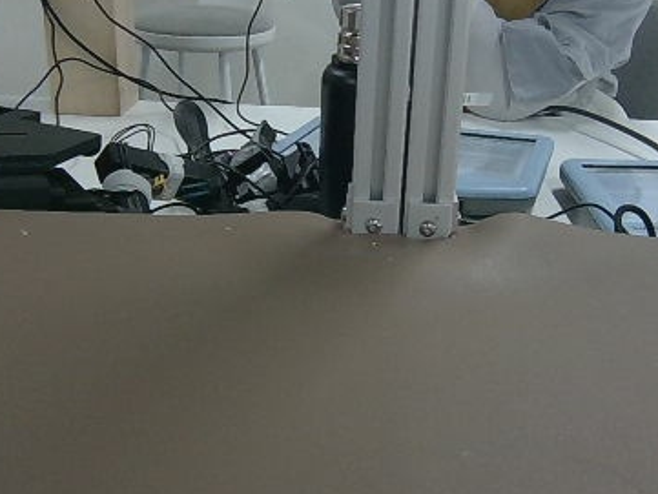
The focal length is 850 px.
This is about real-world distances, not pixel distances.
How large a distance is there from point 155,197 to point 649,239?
0.402 metres

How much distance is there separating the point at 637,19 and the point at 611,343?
0.824 m

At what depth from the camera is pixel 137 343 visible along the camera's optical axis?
40.9 centimetres

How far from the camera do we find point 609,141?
108.4cm

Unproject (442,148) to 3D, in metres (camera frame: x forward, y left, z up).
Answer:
(0.499, -0.067, 0.058)

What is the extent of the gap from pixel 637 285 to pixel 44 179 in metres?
0.392

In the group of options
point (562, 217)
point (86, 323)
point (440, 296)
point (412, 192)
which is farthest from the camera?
point (562, 217)

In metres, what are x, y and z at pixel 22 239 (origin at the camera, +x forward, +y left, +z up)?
(0.515, 0.183, 0.005)

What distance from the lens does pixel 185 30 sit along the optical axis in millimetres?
2055

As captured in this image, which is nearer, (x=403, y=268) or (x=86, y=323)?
(x=86, y=323)

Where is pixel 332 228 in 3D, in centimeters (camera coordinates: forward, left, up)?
(53.5, -0.2, 1.2)

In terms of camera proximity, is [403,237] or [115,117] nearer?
[403,237]

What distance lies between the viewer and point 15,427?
349 mm

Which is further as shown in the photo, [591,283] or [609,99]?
[609,99]

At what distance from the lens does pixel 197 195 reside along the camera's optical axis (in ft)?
2.478

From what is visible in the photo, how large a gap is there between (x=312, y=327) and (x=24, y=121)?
0.370 meters

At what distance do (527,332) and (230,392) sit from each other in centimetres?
15.3

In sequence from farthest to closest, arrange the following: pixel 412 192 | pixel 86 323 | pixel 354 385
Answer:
pixel 412 192
pixel 86 323
pixel 354 385

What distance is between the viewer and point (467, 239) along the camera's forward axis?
1.706 ft

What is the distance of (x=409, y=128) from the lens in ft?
1.630

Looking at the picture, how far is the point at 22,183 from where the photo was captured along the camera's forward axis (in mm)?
579

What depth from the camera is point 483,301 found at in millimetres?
454

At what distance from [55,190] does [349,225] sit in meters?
0.215
